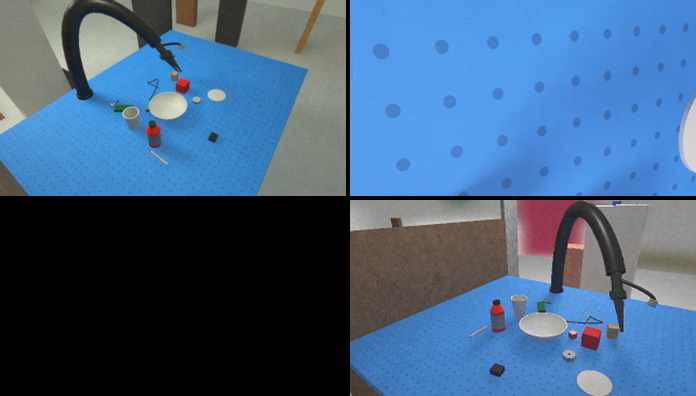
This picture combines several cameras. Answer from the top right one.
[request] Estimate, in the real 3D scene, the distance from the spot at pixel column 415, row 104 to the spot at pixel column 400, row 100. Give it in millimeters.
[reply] 8mm
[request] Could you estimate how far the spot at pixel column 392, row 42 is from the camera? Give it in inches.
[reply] 5.3in
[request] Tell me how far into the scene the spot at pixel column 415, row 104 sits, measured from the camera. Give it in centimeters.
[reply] 14.2cm
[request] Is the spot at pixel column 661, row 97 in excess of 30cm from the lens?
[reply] nope
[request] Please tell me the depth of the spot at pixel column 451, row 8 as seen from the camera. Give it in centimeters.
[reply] 14.7cm
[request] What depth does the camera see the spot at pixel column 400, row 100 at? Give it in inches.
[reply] 5.4in
